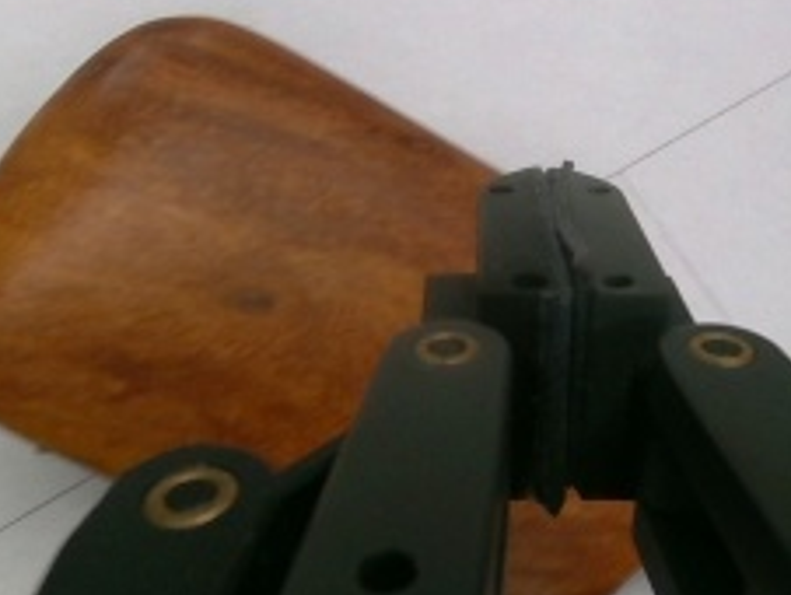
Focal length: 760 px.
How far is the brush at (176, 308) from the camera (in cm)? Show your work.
Physical size: about 7.9 cm
Edge pixels: (80, 462), (325, 70)
Size in the image = sqrt((325 - 80)^2 + (462 - 70)^2) = 462 px
Distance from the camera = focal length * physical size / size in the image = 760 * 7.9 / 462 = 13.0 cm
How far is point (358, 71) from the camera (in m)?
0.196
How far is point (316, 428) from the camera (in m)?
0.122
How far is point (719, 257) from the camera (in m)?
0.198
